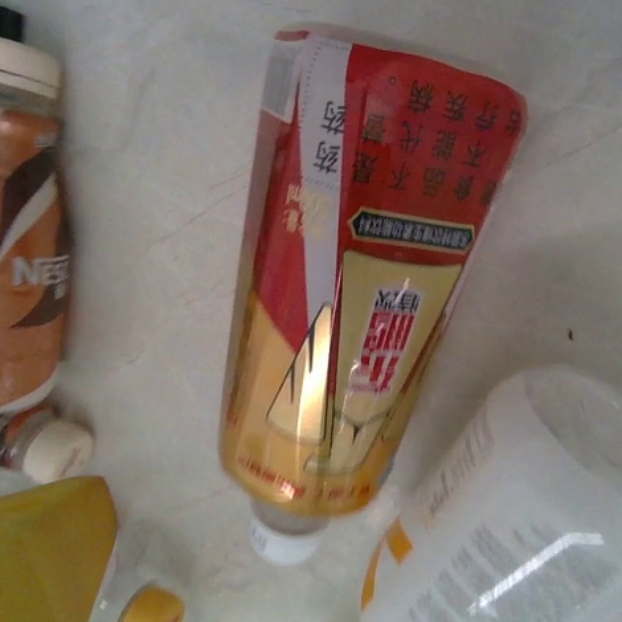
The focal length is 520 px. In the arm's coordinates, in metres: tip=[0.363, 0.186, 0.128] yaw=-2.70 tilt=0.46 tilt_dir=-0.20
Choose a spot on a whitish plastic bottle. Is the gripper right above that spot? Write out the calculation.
Whitish plastic bottle: at (515, 532)
Spot straight below the gripper: (480, 346)
Error right in the image ≈ 0.020 m
Error up in the image ≈ -0.032 m
Image right, in the arm's axes = (cos(yaw), sin(yaw)) = (cos(-2.70), sin(-2.70)) = (-0.904, -0.427)
Image up, in the arm's axes = (-sin(yaw), cos(yaw)) = (0.427, -0.904)
Move = error right · image right + error up · image up = 0.020 · (-0.904, -0.427) + (-0.032) · (0.427, -0.904) = (-0.032, 0.020) m
New position = tip + move = (0.363, 0.186) + (-0.032, 0.020) = (0.331, 0.206) m
Distance to move = √((-0.032)² + 0.020²) = 0.038 m
Lined up (within 0.02 m)? 0.038 ≥ 0.02, so no
